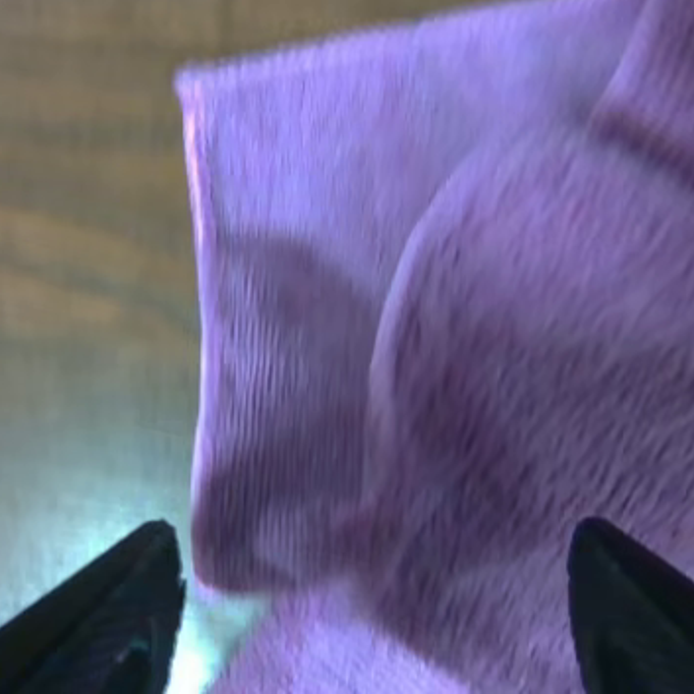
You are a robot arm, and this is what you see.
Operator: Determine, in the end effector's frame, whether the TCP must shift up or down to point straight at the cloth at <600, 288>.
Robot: up
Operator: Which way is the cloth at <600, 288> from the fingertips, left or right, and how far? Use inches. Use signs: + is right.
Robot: +2.0
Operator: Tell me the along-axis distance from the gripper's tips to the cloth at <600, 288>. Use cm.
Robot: 6.1
